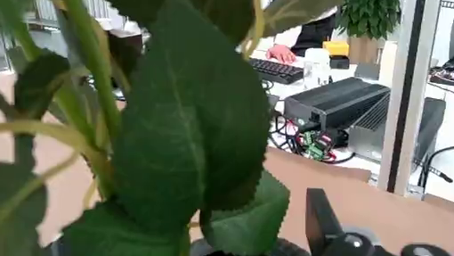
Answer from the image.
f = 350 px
Operator: You're trying to reach the stem at <98, 64>. Move left or right?
Robot: Going by the photo, left.
Operator: For alignment with the stem at <98, 64>, how much vertical motion in the tool frame does the gripper need?
Robot: A correction of 64 millimetres up.
